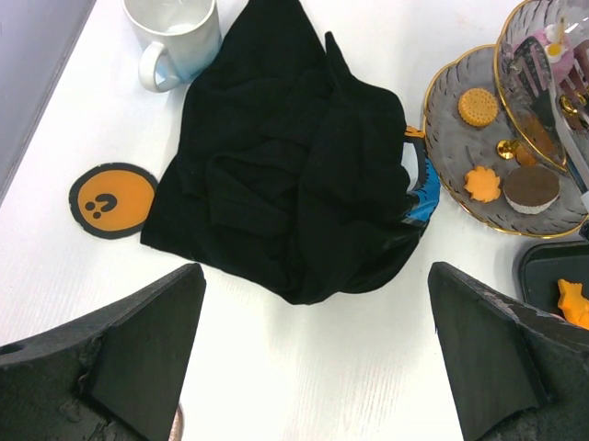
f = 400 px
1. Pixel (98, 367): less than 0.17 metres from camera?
yes
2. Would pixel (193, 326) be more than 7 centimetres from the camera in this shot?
yes
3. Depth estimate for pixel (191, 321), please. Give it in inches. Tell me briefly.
From the lens, pixel (191, 321) is about 5.4 inches away.
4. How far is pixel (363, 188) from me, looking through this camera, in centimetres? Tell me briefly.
Pixel (363, 188) sits 35.0 centimetres from the camera.
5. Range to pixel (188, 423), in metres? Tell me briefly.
From where the picture was taken, pixel (188, 423) is about 0.375 metres away.
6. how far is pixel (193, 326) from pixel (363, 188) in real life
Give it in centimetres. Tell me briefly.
The 3D distance between pixel (363, 188) and pixel (193, 326) comes to 24.1 centimetres.
